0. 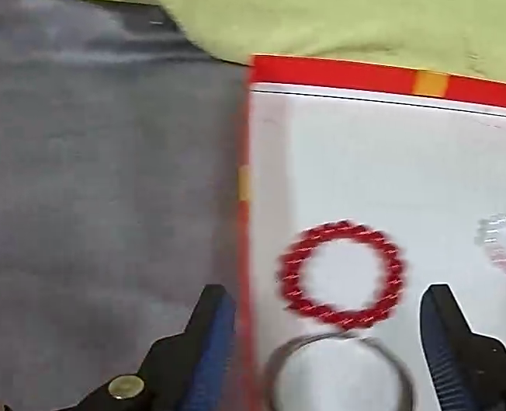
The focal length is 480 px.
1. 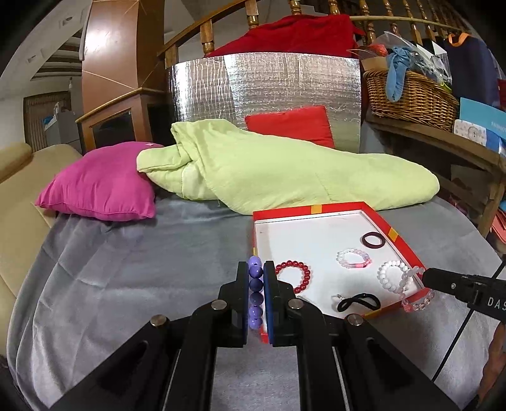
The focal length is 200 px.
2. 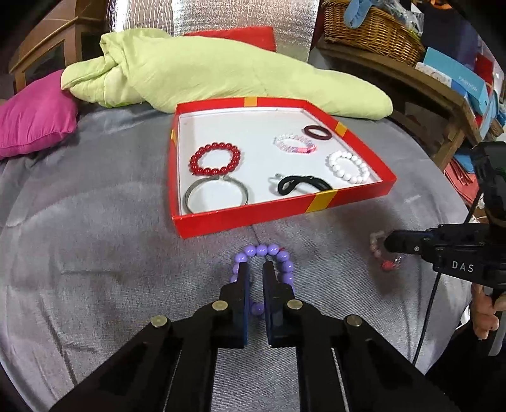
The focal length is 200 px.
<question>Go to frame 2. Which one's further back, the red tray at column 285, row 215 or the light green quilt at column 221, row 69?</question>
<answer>The light green quilt</answer>
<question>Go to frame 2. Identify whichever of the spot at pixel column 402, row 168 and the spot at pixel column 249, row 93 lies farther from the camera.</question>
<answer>The spot at pixel column 249, row 93</answer>
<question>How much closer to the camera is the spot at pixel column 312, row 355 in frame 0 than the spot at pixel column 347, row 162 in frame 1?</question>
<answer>8.9 inches</answer>
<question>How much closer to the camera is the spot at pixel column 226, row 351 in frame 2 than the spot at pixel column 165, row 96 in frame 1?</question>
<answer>27.8 inches</answer>
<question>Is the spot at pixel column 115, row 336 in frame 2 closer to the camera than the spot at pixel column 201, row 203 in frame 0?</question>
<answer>Yep</answer>
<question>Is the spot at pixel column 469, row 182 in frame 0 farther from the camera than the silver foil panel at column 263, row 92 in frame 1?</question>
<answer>Nope</answer>
